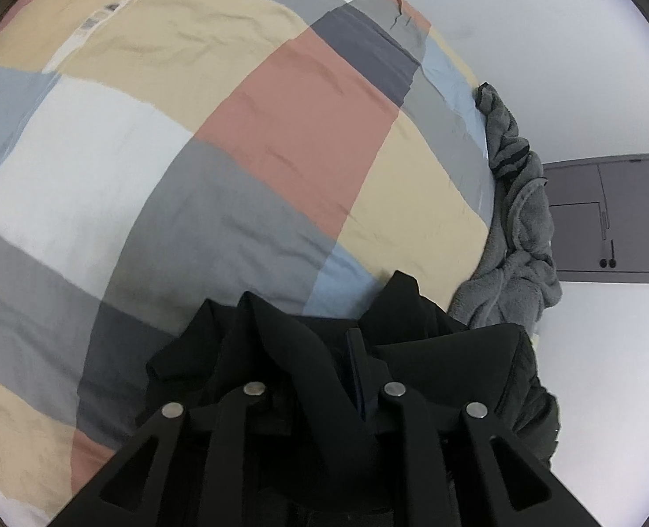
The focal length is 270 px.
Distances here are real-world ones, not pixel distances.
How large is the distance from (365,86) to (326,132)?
111 millimetres

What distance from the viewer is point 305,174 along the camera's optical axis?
25.5cm

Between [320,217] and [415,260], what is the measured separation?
0.151 meters

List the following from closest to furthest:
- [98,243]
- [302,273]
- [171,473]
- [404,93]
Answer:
1. [171,473]
2. [98,243]
3. [302,273]
4. [404,93]

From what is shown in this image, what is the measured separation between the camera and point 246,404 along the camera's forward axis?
0.072 meters

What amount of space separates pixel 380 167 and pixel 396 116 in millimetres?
94

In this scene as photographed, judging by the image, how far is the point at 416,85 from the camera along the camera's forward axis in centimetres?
36.2

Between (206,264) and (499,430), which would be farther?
(206,264)

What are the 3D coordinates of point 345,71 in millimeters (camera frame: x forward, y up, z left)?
(280, 241, -26)

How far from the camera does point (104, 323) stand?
154 millimetres

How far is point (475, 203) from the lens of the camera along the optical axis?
17.59 inches

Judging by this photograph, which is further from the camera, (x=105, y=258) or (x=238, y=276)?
(x=238, y=276)

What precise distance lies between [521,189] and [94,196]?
66.8cm

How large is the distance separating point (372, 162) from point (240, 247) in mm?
184

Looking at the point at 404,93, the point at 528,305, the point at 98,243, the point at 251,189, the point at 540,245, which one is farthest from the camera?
the point at 540,245

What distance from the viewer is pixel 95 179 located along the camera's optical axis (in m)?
0.149

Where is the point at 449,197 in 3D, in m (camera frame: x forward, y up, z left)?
(0.393, 0.105, -0.198)

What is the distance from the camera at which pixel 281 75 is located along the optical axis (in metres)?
0.235

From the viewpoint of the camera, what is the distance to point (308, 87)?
0.253m

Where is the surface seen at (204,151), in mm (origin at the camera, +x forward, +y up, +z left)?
(201, 95, 101)

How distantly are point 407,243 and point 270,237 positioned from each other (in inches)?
7.11

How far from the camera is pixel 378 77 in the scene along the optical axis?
31.1 centimetres

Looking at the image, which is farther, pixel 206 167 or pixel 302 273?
pixel 302 273
